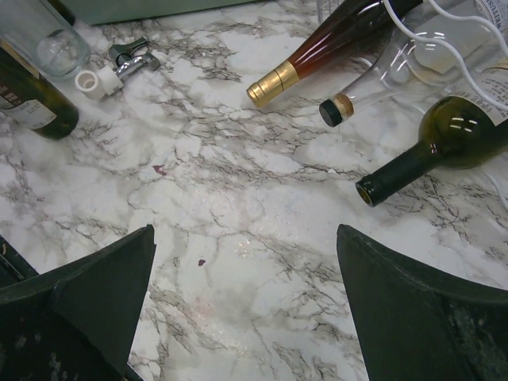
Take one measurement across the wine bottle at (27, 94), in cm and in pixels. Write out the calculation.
Real size ≈ 7.0 cm
Edge pixels: (9, 115), (43, 78)
Size in the image = √((43 − 9)² + (115 − 78)²) = 50 px
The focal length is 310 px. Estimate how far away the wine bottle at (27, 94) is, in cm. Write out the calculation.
Depth = focal length × real size ÷ size in the image = 310 × 7.0 ÷ 50 = 43.4 cm
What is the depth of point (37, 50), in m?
0.547
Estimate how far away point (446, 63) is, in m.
0.347
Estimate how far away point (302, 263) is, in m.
0.340
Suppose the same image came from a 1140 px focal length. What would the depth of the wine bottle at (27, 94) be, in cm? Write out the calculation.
Depth = focal length × real size ÷ size in the image = 1140 × 7.0 ÷ 50 = 159.6 cm
